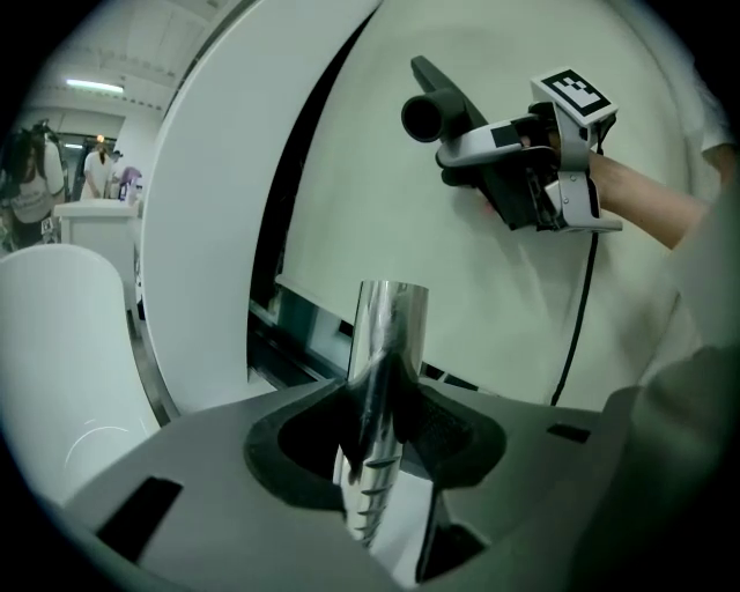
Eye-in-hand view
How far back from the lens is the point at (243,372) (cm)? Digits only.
35.6
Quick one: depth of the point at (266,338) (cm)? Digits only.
55.9
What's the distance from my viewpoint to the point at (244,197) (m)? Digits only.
0.236
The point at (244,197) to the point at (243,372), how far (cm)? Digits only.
39.5
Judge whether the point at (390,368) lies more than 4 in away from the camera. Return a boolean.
False
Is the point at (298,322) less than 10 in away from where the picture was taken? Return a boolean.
False
